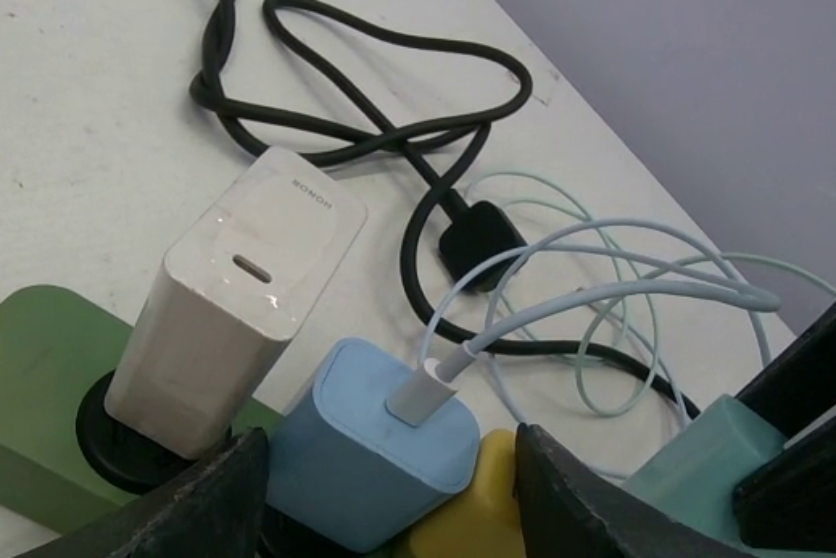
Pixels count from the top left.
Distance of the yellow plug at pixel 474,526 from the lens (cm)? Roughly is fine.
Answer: 14cm.
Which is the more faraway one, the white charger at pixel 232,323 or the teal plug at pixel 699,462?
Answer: The teal plug.
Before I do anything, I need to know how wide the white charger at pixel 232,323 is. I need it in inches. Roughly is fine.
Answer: 1in.
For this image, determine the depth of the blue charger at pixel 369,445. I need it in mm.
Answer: 134mm.
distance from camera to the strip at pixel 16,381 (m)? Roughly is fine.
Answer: 0.15m.
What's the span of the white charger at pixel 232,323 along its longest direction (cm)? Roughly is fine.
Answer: 8cm.
